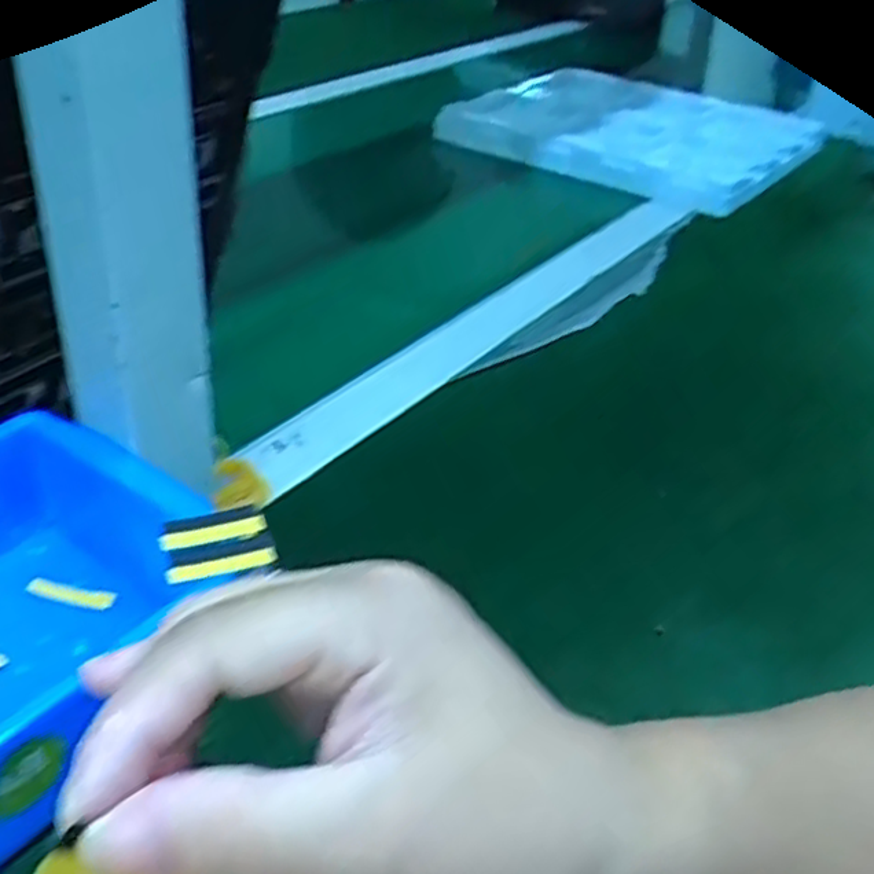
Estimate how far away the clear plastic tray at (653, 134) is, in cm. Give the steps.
Opposite edges: (443, 107), (780, 178)
True span ~ 34.2 cm
Span in pixels = sqrt((780 - 443)**2 + (178 - 107)**2) = 344 px
Focal length ~ 930 px
Distance from the camera = focal length * true span / span in pixels = 930 * 34.2 / 344 = 92.5 cm
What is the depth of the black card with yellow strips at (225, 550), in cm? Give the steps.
Opposite edges: (162, 552), (270, 532)
True span ~ 4.0 cm
Span in pixels = sqrt((270 - 162)**2 + (552 - 532)**2) = 110 px
Distance from the camera = focal length * true span / span in pixels = 930 * 4.0 / 110 = 33.8 cm
